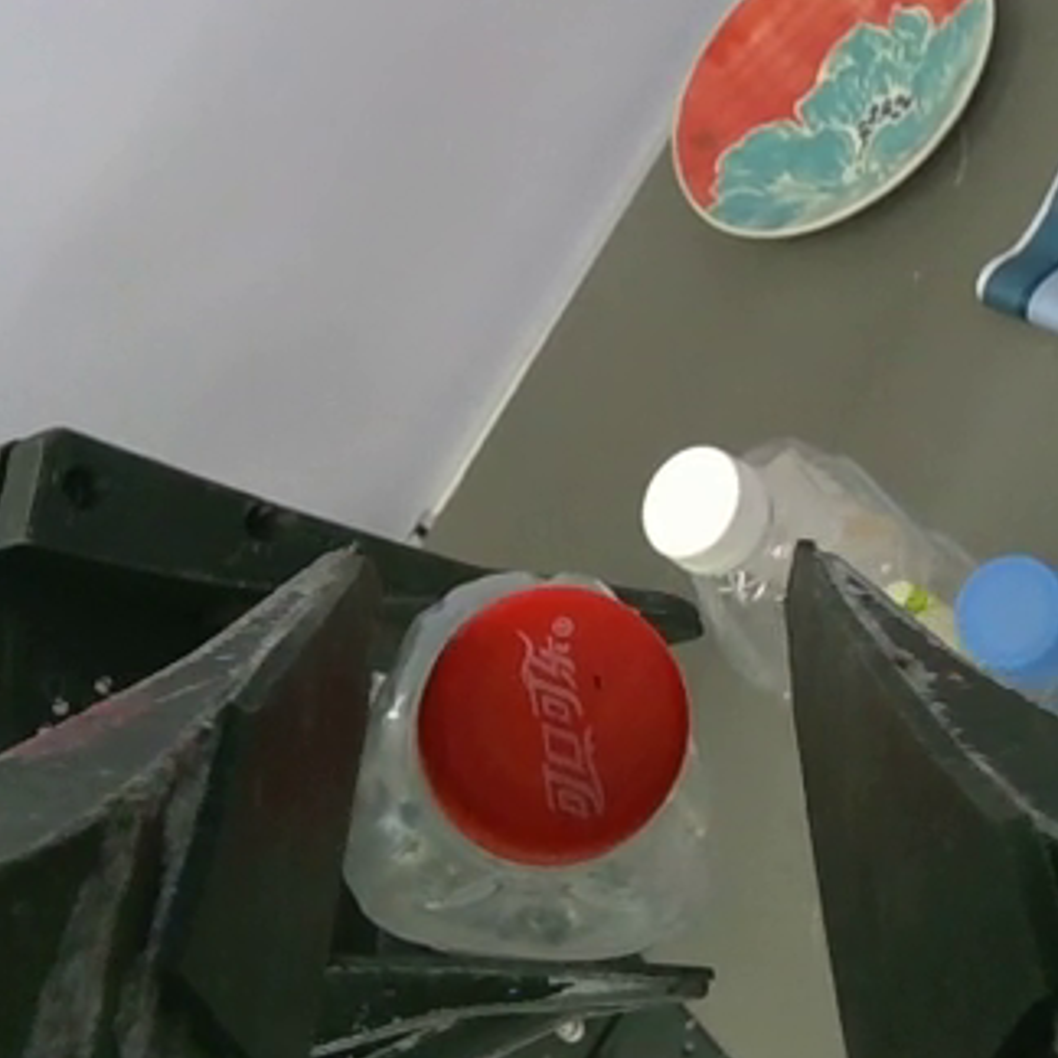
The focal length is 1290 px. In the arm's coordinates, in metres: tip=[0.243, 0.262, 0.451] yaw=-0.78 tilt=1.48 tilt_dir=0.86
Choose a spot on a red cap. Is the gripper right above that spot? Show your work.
Red cap: at (553, 713)
Going straight down, the gripper lands at: (581, 572)
Offset right in the picture ≈ -0.003 m
Offset up in the picture ≈ -0.017 m
Picture right, in the arm's axes = (cos(yaw), sin(yaw)) = (cos(-0.78), sin(-0.78)) = (0.711, -0.703)
Picture up, in the arm's axes = (-sin(yaw), cos(yaw)) = (0.703, 0.711)
Move = offset right · picture right + offset up · picture up = -0.003 · (0.711, -0.703) + (-0.017) · (0.703, 0.711) = (-0.014, -0.010) m
Goal = tip + move = (0.243, 0.262) + (-0.014, -0.010) = (0.229, 0.252) m
Length of the move = √((-0.014)² + (-0.010)²) = 0.017 m
Lined up (within 0.02 m)? 0.017 < 0.02, so yes
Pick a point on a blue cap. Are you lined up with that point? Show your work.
Blue cap: at (1017, 609)
Going straight down, the gripper lands at: (581, 572)
Offset right in the picture ≈ -0.024 m (as if seen from straight overhead; perspective puts the point's pixel right of the landing spot)
Offset up in the picture ≈ 0.076 m (as if seen from straight overhead; perspective puts the point's pixel below the landing spot)
Picture right, in the arm's axes = (cos(yaw), sin(yaw)) = (cos(-0.78), sin(-0.78)) = (0.711, -0.703)
Picture up, in the arm's axes = (-sin(yaw), cos(yaw)) = (0.703, 0.711)
Move = offset right · picture right + offset up · picture up = -0.024 · (0.711, -0.703) + 0.076 · (0.703, 0.711) = (0.036, 0.071) m
Goal = tip + move = (0.243, 0.262) + (0.036, 0.071) = (0.279, 0.333) m
Length of the move = √(0.036² + 0.071²) = 0.080 m
Lined up (within 0.02 m)? 0.080 ≥ 0.02, so no
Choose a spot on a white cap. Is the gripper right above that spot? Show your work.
White cap: at (703, 504)
Going straight down, the gripper lands at: (581, 572)
Offset right in the picture ≈ -0.117 m (as if seen from straight overhead; perspective puts the point's pixel right of the landing spot)
Offset up in the picture ≈ 0.136 m
Picture right, in the arm's axes = (cos(yaw), sin(yaw)) = (cos(-0.78), sin(-0.78)) = (0.711, -0.703)
Picture up, in the arm's axes = (-sin(yaw), cos(yaw)) = (0.703, 0.711)
Move = offset right · picture right + offset up · picture up = -0.117 · (0.711, -0.703) + 0.136 · (0.703, 0.711) = (0.012, 0.179) m
Goal = tip + move = (0.243, 0.262) + (0.012, 0.179) = (0.255, 0.441) m
Length of the move = √(0.012² + 0.179²) = 0.179 m
Lined up (within 0.02 m)? 0.179 ≥ 0.02, so no
